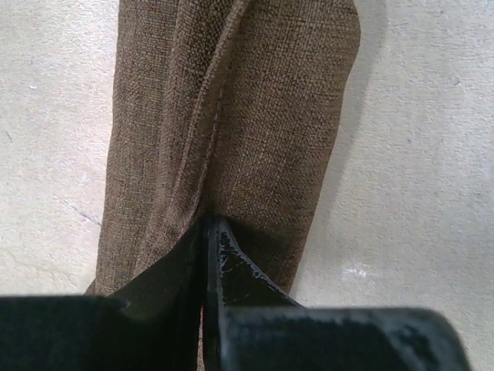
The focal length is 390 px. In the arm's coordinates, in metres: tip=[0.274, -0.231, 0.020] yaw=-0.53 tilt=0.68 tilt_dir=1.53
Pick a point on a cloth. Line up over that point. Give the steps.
Cloth: at (240, 23)
Spot straight below the gripper: (220, 218)
Offset right in the image: about 0.014 m
Offset up in the image: about 0.072 m
Image right, in the arm's axes = (cos(yaw), sin(yaw)) = (cos(-0.53), sin(-0.53)) = (0.863, -0.506)
Image up, in the arm's axes = (-sin(yaw), cos(yaw)) = (0.506, 0.863)
Move = offset right * image right + offset up * image up = 0.014 * (0.863, -0.506) + 0.072 * (0.506, 0.863) = (0.049, 0.055) m
Goal = tip + move = (0.274, -0.231) + (0.049, 0.055) = (0.323, -0.176) m
Distance to move = sqrt(0.049^2 + 0.055^2) = 0.074 m
Lined up already (within 0.02 m)? 0.074 >= 0.02, so no
